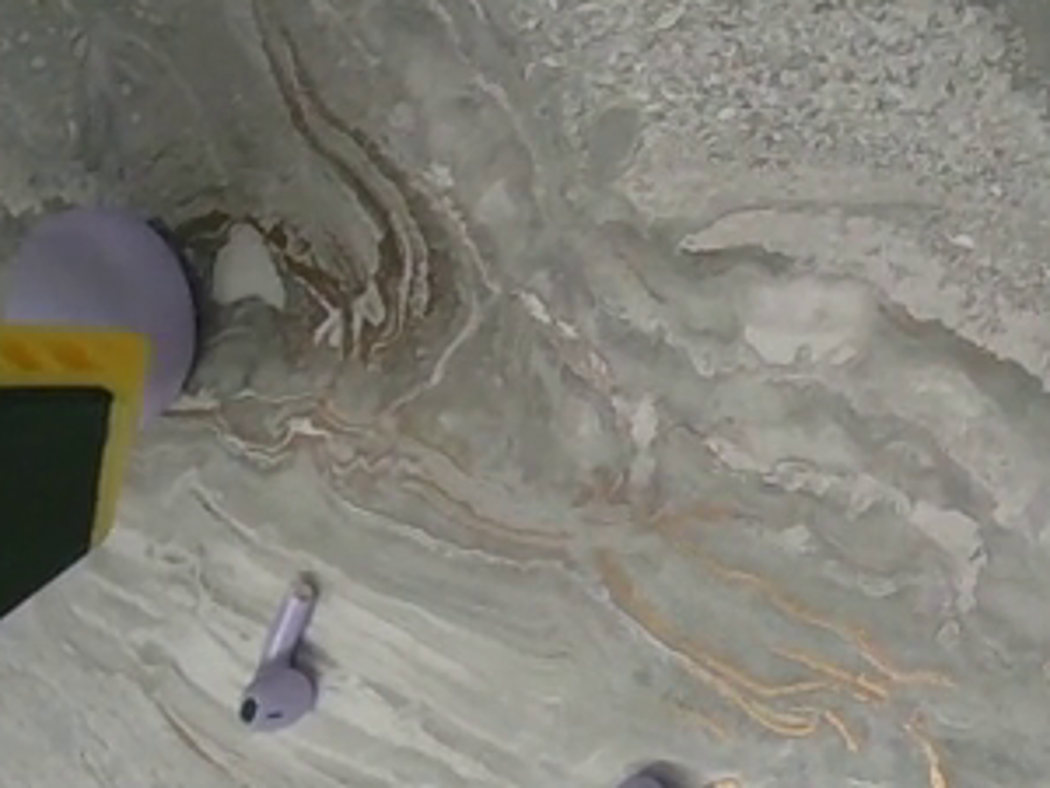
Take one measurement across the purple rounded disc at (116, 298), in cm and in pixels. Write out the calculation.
Actual size ~ 4.6 cm
Edge pixels: (28, 236), (194, 353)
Size in the image = sqrt((194 - 28)**2 + (353 - 236)**2) = 203 px
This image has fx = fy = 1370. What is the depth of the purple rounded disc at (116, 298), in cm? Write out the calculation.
Distance from the camera = focal length * actual size / size in the image = 1370 * 4.6 / 203 = 31.0 cm
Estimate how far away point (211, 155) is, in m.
0.298
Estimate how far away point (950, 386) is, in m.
0.223
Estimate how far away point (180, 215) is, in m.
0.304
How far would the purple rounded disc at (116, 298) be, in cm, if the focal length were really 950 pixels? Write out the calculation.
Distance from the camera = focal length * actual size / size in the image = 950 * 4.6 / 203 = 21.5 cm
